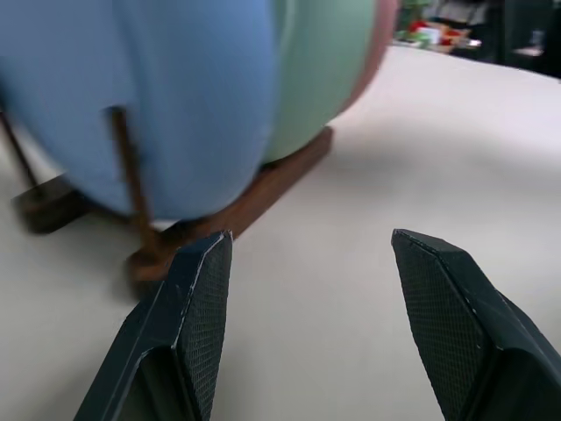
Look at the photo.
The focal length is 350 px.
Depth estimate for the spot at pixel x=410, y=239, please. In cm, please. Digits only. 9.1
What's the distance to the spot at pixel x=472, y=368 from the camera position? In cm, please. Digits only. 6.2
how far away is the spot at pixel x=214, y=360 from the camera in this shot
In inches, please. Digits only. 3.1
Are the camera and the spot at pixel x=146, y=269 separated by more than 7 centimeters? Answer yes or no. yes
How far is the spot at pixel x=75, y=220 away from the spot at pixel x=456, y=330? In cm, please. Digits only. 22.6
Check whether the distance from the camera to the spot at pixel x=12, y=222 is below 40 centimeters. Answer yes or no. yes
